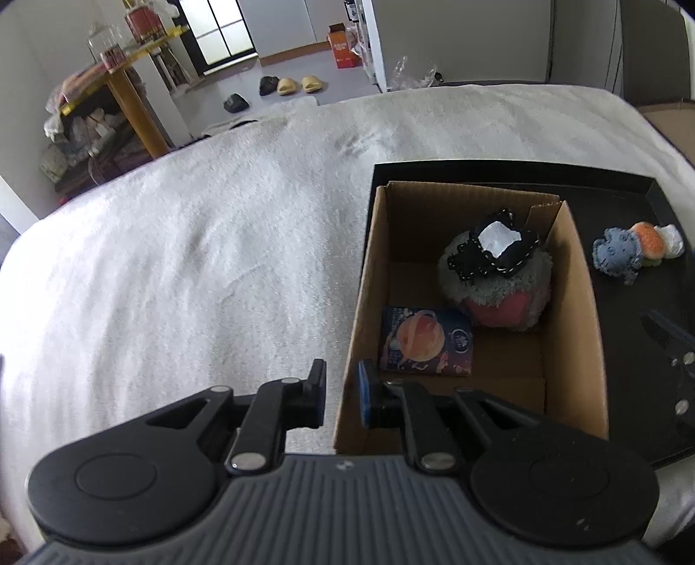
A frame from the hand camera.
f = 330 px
From the lens, the yellow table at (126, 78) is about 0.683 metres away.
Subtracting the depth of the grey-and-pink plush ball at (499, 287) from that of the blue denim soft toy at (617, 254) gives 0.039 metres.
As far as I can tell, the open cardboard box at (369, 278) is 0.198 metres from the camera.
